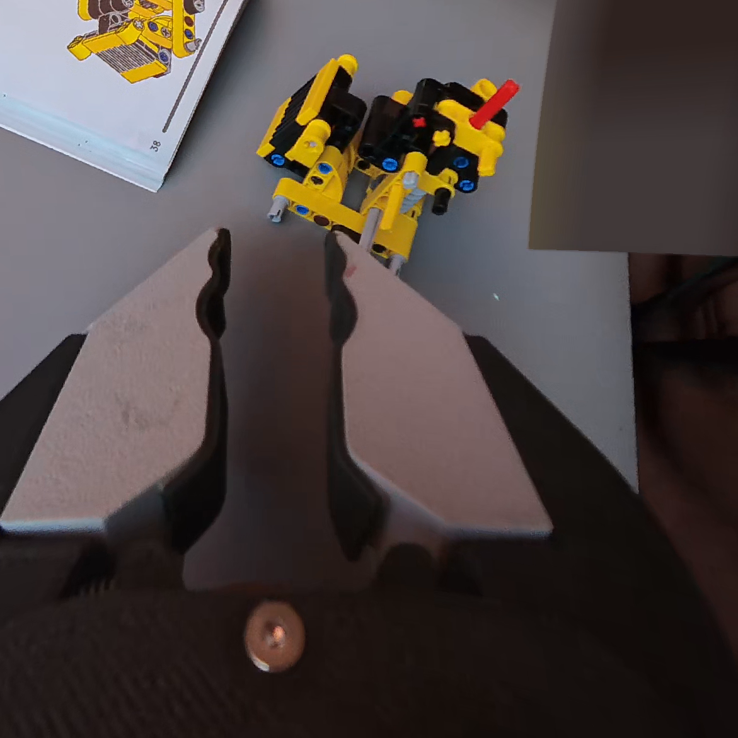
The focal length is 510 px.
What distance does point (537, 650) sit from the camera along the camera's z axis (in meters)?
0.058

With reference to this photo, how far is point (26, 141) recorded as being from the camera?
136mm

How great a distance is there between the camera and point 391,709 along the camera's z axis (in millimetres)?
52

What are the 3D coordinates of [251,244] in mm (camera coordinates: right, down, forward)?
(-42, -45, 167)

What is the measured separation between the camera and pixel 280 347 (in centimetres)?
16.5

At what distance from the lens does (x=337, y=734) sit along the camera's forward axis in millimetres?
50

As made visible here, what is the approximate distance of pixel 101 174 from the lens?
0.146m

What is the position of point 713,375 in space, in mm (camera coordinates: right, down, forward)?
(142, -3, 252)

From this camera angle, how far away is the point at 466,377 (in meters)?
0.091

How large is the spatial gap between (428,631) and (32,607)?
0.042 metres

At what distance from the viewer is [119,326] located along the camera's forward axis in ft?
0.290

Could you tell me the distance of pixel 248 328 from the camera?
16.1 cm

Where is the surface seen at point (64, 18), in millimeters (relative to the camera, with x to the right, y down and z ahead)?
(-102, -118, 136)

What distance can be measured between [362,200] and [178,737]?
0.575 feet
